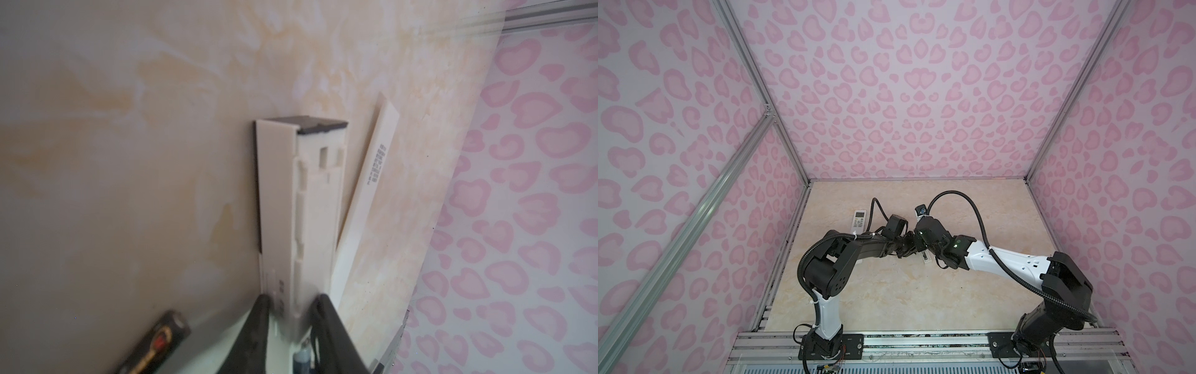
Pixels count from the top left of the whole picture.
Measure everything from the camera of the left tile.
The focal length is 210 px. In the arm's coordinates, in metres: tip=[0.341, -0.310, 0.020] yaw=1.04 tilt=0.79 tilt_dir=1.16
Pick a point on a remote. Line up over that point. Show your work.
Remote: pixel (301, 210)
Where the gripper would land: (289, 307)
Gap right in the picture: about -0.002 m
Gap up in the picture: about 0.050 m
Picture right, in the arm's axes = (cos(yaw), sin(yaw)) = (cos(1.04), sin(1.04)) = (0.506, 0.862)
Picture up, in the arm's axes = (-sin(yaw), cos(yaw)) = (-0.862, 0.506)
Move = gap right * picture right + gap up * picture up = -0.002 * (0.506, 0.862) + 0.050 * (-0.862, 0.506) = (-0.044, 0.024) m
Target = tip + move = (0.341, -0.310) + (-0.044, 0.024) = (0.297, -0.286) m
Distance to move = sqrt((-0.044)^2 + 0.024^2) = 0.050 m
Lined up before moving (within 0.02 m)? 0.050 >= 0.02, so no
